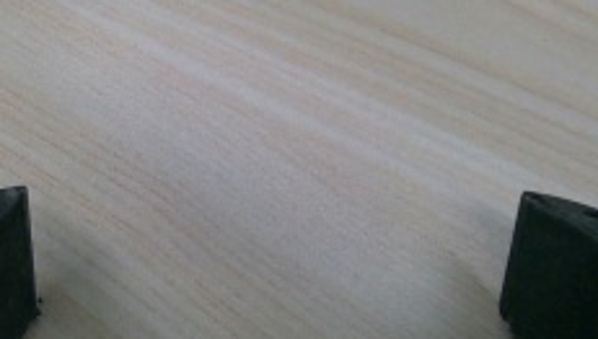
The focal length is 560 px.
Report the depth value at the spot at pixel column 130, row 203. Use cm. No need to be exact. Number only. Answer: 11
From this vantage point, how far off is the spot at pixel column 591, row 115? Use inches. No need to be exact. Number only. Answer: 5
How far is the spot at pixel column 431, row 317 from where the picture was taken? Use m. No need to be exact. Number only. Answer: 0.10
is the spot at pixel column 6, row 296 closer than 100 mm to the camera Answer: yes
